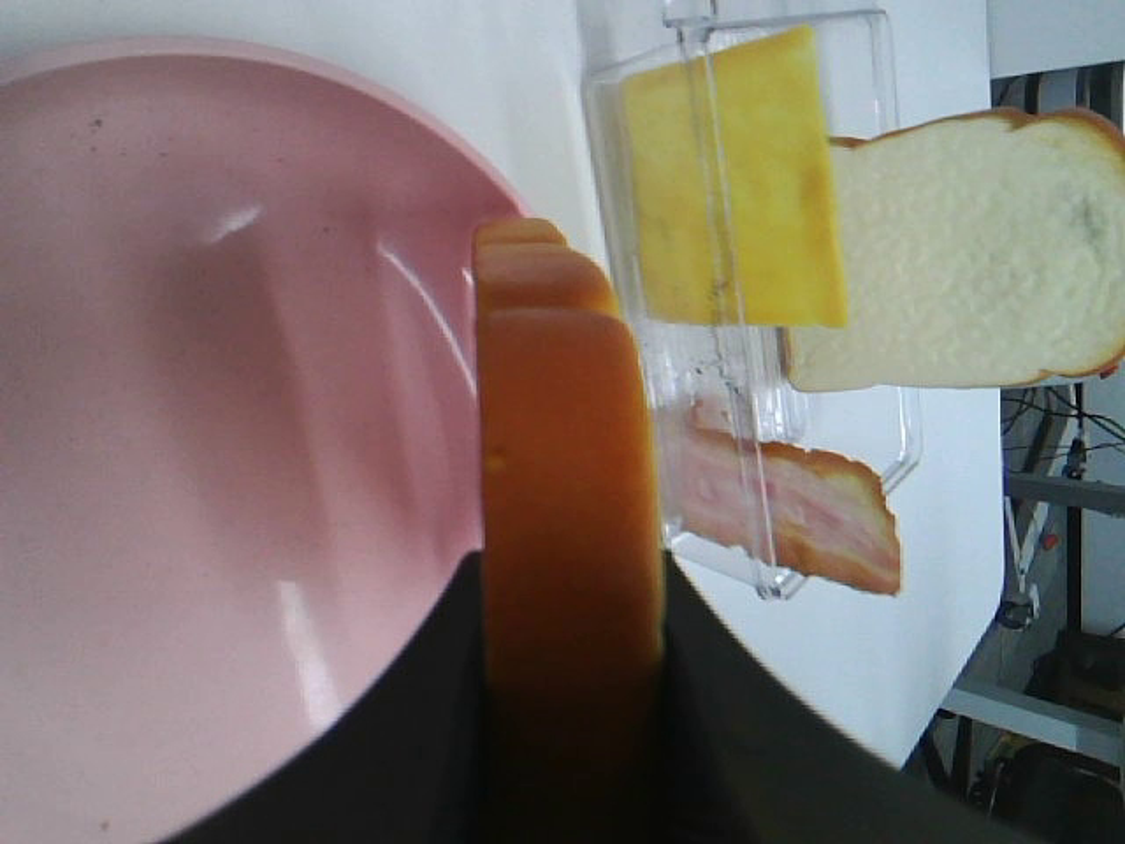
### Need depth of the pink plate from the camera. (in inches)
about 7.8 inches

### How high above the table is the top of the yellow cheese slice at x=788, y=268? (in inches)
about 3.2 inches

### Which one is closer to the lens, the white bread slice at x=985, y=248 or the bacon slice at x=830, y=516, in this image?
the bacon slice

